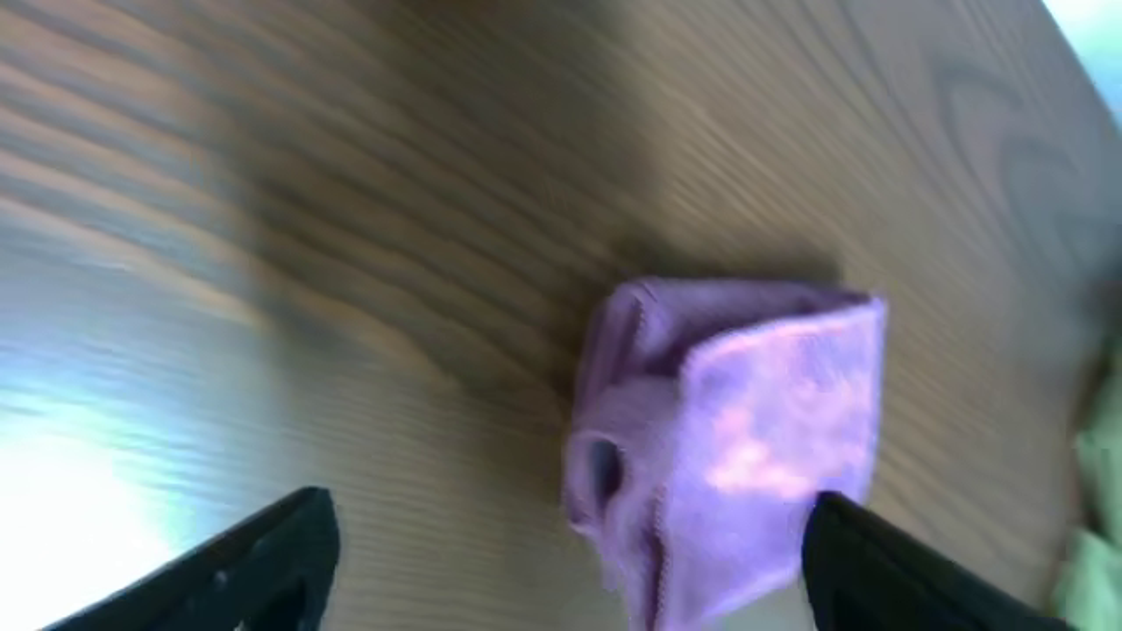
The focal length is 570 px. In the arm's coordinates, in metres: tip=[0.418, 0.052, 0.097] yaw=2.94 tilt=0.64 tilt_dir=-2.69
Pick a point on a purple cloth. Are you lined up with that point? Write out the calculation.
Purple cloth: at (737, 440)
Spot straight below the gripper: (396, 393)
Offset right in the image ≈ 0.108 m
Offset up in the image ≈ -0.019 m
Image right, in the arm's axes = (cos(yaw), sin(yaw)) = (cos(2.94), sin(2.94)) = (-0.980, 0.200)
Image up, in the arm's axes = (-sin(yaw), cos(yaw)) = (-0.200, -0.980)
Move = offset right * image right + offset up * image up = 0.108 * (-0.980, 0.200) + (-0.019) * (-0.200, -0.980) = (-0.102, 0.040) m
Target = tip + move = (0.418, 0.052) + (-0.102, 0.040) = (0.316, 0.092) m
Distance to move = sqrt((-0.102)^2 + 0.040^2) = 0.110 m
Lined up (within 0.02 m)? 0.110 >= 0.02, so no
